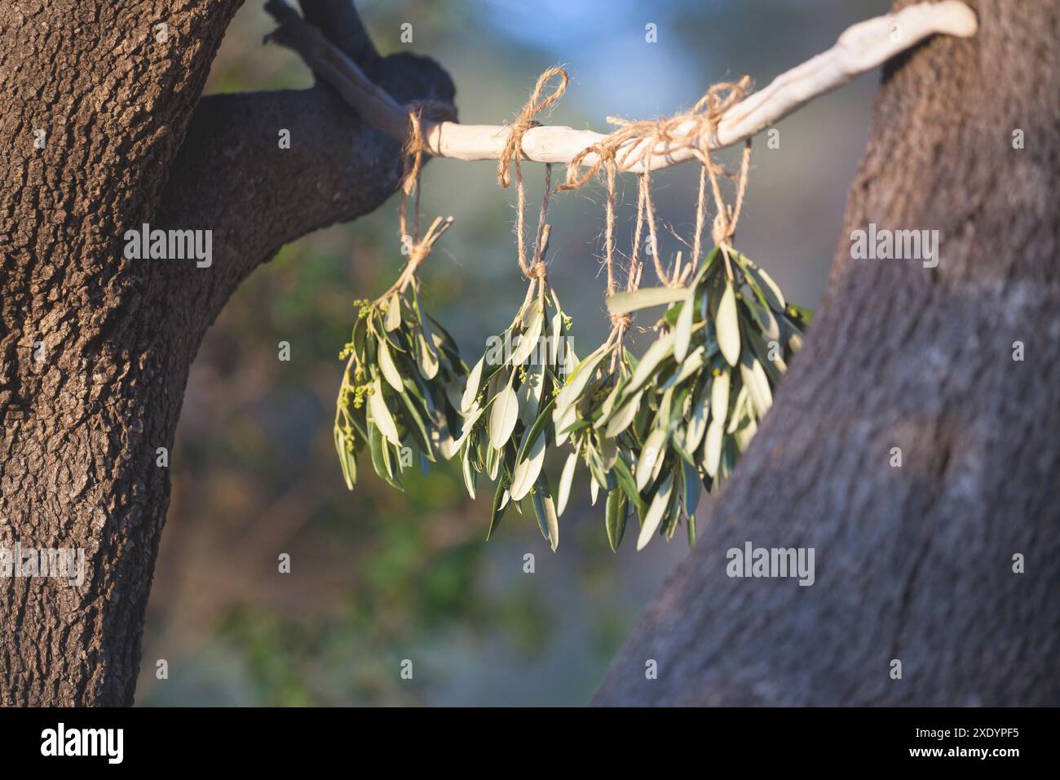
* **the olive sprig at <704, 380> grasp width:** 4.3 inches.
* **the knotted twine at <642, 152> measured length:** 6.1 inches.
* **the twine string at <516, 158> real width:** 1.3 inches.
* **longer object the hanging bundle of olive leaves at <518, 403> vs the olive sprig at <704, 380>:** The hanging bundle of olive leaves.
* **depth at the twine string at <516, 158>:** 38.5 inches.
